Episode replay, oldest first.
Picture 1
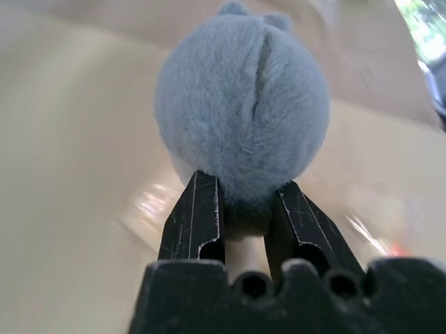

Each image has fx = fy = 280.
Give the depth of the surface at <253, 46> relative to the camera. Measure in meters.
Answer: 0.08
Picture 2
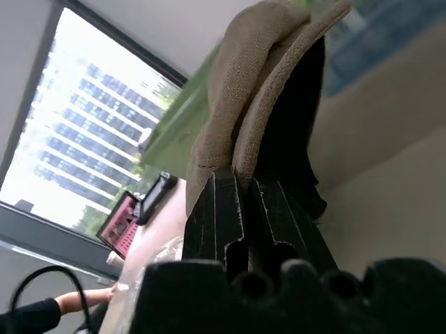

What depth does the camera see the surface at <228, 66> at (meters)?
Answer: 0.12
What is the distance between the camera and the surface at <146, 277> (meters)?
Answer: 0.06
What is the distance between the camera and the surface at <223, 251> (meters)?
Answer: 0.06
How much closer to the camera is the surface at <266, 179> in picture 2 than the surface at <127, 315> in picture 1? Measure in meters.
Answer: 0.04
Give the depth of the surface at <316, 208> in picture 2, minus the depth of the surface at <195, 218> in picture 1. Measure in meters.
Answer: 0.11
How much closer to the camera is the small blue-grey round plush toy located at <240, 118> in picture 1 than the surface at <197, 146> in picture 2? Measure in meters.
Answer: 0.05
